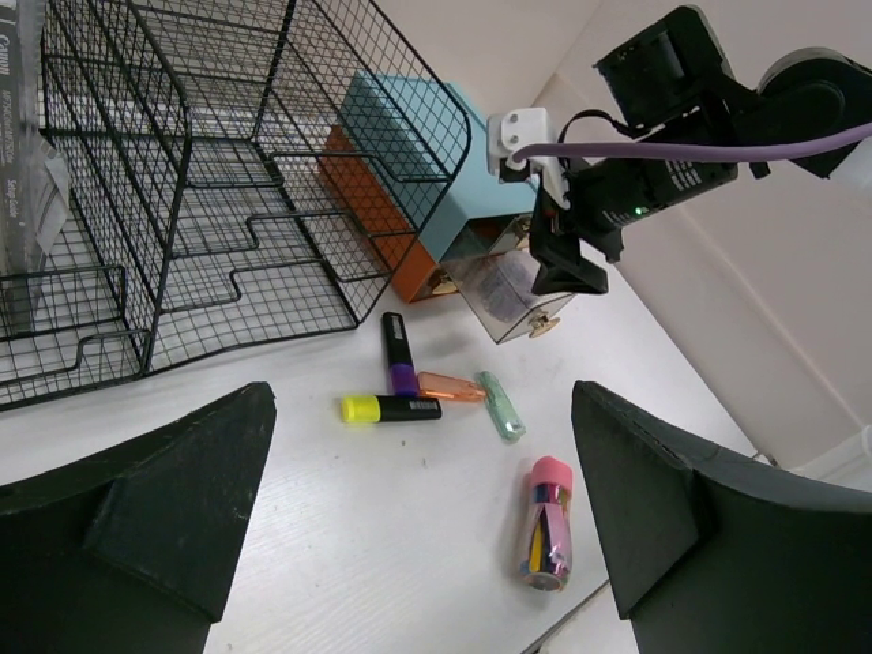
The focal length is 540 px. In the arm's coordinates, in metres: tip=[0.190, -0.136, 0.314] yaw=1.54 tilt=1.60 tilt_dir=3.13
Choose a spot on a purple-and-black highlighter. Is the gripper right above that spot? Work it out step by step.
Purple-and-black highlighter: pixel (403, 382)
Going straight down, the gripper lands at: (222, 629)
Error right in the image ≈ 0.117 m
Error up in the image ≈ 0.234 m
Image right, in the arm's axes = (cos(yaw), sin(yaw)) = (cos(1.54), sin(1.54)) = (0.031, 1.000)
Image up, in the arm's axes = (-sin(yaw), cos(yaw)) = (-1.000, 0.031)
Move = error right * image right + error up * image up = 0.117 * (0.031, 1.000) + 0.234 * (-1.000, 0.031) = (-0.230, 0.124) m
Target = tip + move = (0.190, -0.136) + (-0.230, 0.124) = (-0.040, -0.012) m
Distance to move = sqrt((-0.230)^2 + 0.124^2) = 0.261 m
Lined up (within 0.02 m)? 0.261 >= 0.02, so no
